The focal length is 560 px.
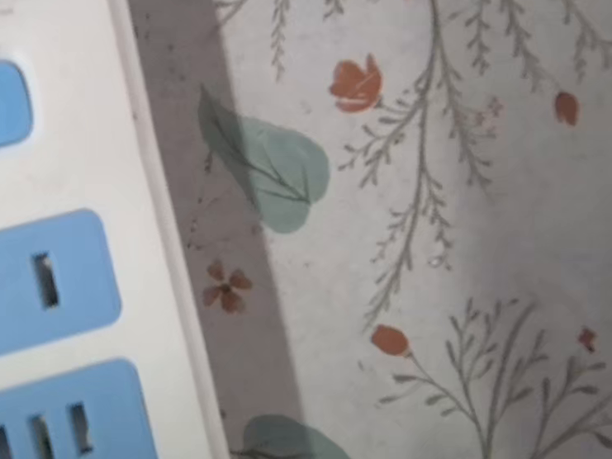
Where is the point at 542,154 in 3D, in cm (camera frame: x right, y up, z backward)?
(5.0, 1.6, -14.7)

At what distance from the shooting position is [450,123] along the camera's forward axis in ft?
0.46

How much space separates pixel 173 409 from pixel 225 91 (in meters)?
0.07

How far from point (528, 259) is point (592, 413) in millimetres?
37

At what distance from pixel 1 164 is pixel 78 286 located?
2.1cm

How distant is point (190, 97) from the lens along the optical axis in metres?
0.12

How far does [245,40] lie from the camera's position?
123 mm

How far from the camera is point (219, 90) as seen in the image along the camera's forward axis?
0.12 metres

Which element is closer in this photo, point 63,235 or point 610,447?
point 63,235

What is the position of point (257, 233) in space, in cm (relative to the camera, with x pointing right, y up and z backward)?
(-1.2, -0.1, -12.6)

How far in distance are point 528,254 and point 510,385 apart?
2.8 centimetres

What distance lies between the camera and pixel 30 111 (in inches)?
3.01

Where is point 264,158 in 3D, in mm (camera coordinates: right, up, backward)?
(-10, 15, -126)

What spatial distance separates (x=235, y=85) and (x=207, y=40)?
0.01 meters

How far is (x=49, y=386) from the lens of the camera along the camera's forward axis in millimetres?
78

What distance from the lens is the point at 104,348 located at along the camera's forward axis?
0.267 feet

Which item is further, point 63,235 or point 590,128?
point 590,128

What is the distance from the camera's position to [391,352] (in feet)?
0.45

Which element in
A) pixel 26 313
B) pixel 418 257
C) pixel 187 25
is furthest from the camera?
pixel 418 257

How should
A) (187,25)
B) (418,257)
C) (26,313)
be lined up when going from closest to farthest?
(26,313), (187,25), (418,257)

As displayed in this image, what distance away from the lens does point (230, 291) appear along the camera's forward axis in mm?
124

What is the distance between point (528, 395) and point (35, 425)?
114 millimetres

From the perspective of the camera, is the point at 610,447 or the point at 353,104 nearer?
the point at 353,104
